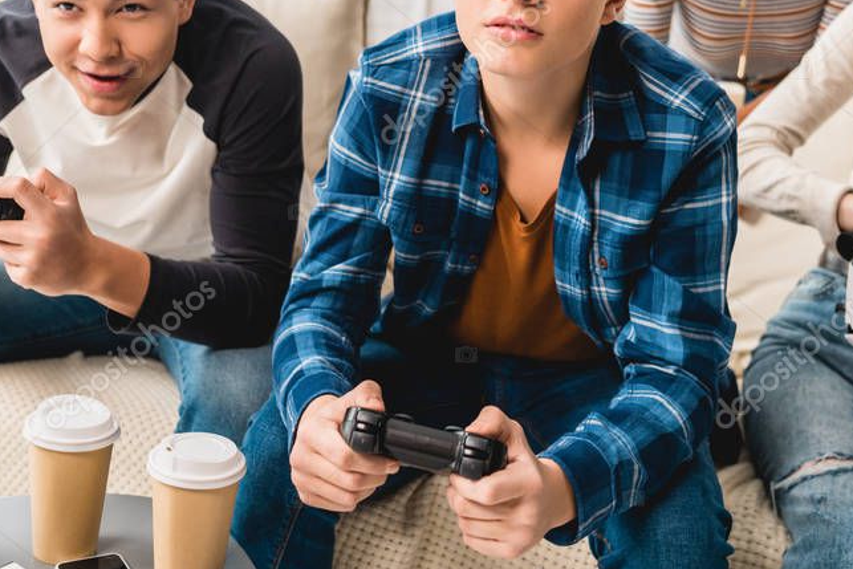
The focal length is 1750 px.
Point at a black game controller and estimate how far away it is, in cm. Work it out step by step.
Pixel: (422, 443)
Endpoints: (344, 426), (506, 463)
Size in the image = √((506 − 344)² + (463 − 426)²) = 166 px
Real size ≈ 14.3 cm
Distance = focal length × real size / size in the image = 1750 × 14.3 / 166 = 150.8 cm
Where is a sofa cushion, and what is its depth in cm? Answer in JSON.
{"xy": [309, 25], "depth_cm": 238.0}
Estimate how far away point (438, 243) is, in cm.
187.5
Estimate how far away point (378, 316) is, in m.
1.945
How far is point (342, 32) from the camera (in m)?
2.399
